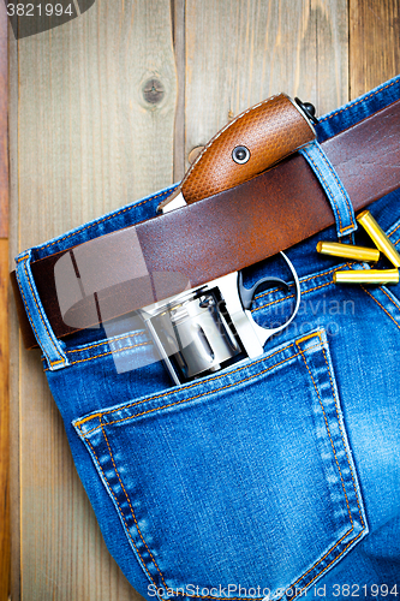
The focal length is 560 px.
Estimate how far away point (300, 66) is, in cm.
38.1
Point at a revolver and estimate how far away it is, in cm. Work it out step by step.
Position in the image: (226, 298)
Opposite edges: (190, 380), (269, 99)
Size in the image = √((269 − 190)² + (380 − 99)²) = 292 px
True size ≈ 16.3 cm
Depth = focal length × true size ÷ size in the image = 560 × 16.3 ÷ 292 = 31.3 cm
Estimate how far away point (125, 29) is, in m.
0.377
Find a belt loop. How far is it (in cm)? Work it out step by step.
Position in the image: (39, 314)
Opposite edges: (17, 256), (58, 368)
Size in the image = √((58 − 17)² + (368 − 256)²) = 119 px
True size ≈ 7.0 cm
Depth = focal length × true size ÷ size in the image = 560 × 7.0 ÷ 119 = 32.9 cm
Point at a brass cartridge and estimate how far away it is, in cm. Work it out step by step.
Position in the image: (366, 277)
Opposite edges: (333, 277), (398, 275)
Size in the image = √((398 − 333)² + (277 − 275)²) = 65 px
True size ≈ 3.9 cm
Depth = focal length × true size ÷ size in the image = 560 × 3.9 ÷ 65 = 33.6 cm
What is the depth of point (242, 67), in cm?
37.9
